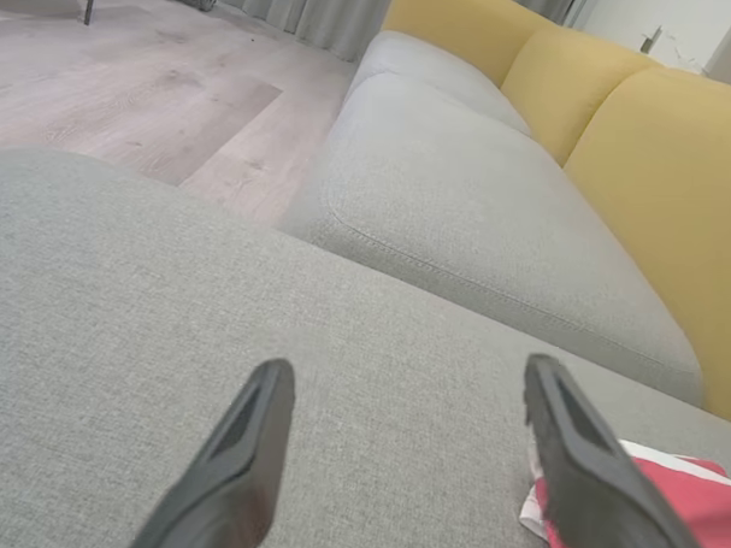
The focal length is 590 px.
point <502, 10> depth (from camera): 274 cm
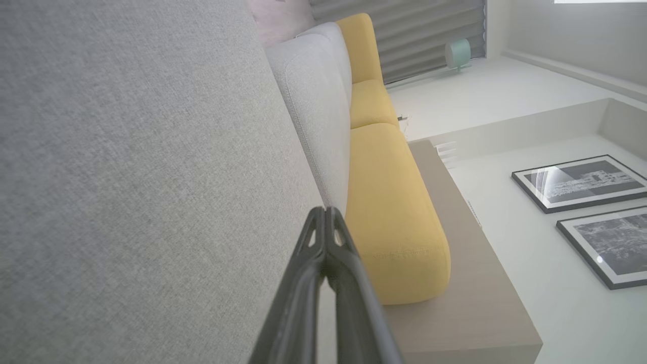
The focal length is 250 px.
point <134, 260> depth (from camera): 13 cm
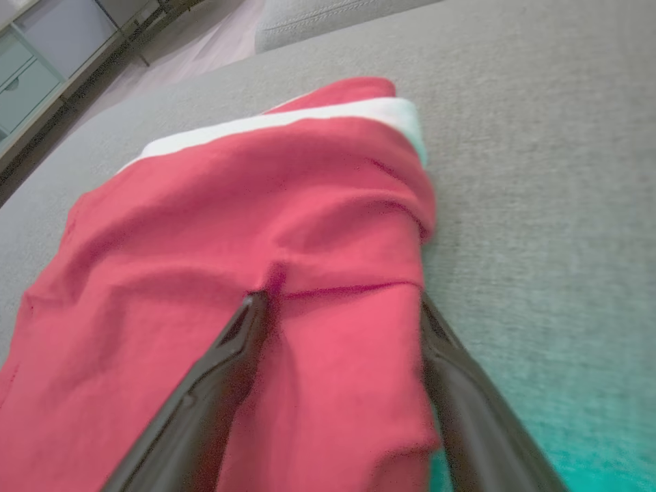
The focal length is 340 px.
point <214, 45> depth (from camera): 168 cm
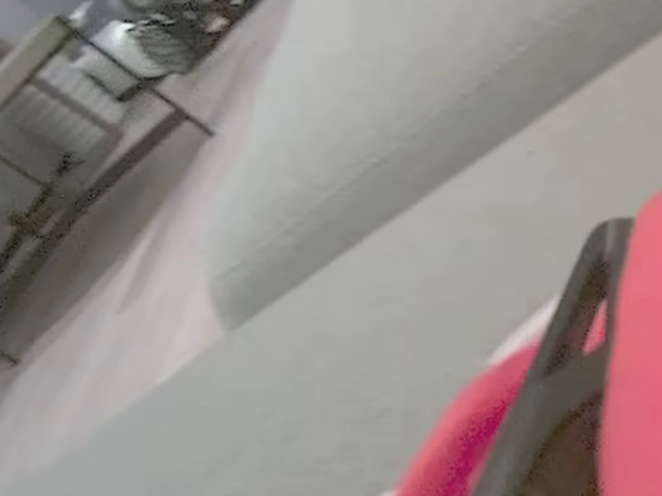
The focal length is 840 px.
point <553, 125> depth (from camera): 33 cm
